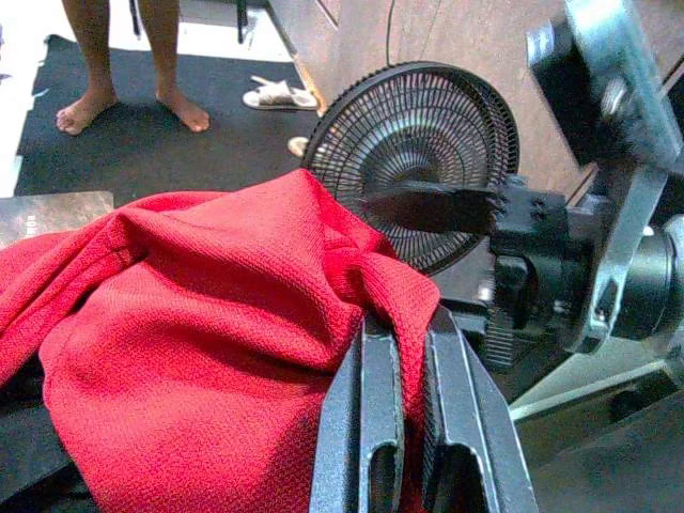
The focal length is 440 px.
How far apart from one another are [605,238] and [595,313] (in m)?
0.03

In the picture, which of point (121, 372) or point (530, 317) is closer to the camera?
point (121, 372)

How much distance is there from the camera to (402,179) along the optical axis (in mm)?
581

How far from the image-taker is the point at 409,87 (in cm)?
51.9

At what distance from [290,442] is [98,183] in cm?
108.5

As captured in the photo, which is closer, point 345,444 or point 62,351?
point 345,444

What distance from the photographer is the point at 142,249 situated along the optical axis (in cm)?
14.2

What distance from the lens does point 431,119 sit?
555mm

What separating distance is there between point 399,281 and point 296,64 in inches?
58.90

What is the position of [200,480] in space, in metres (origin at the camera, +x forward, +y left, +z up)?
(0.093, 0.031, -0.048)

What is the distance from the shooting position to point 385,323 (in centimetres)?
9.0

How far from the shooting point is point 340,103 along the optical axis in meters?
0.50

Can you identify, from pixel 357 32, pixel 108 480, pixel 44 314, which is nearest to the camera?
pixel 108 480

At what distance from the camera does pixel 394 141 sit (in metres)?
0.55

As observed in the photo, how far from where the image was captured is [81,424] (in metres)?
0.11

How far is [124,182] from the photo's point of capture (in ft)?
3.35

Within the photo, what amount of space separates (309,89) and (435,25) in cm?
60.4

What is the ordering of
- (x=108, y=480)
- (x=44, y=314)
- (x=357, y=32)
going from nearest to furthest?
1. (x=108, y=480)
2. (x=44, y=314)
3. (x=357, y=32)

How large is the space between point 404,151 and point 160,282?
0.48 meters

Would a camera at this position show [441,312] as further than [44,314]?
No

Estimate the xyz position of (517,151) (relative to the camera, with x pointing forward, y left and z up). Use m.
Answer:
(0.602, -0.239, 0.146)

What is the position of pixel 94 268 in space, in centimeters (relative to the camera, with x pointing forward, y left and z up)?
(14.8, 8.5, -0.4)

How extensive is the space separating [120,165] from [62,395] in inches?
42.31
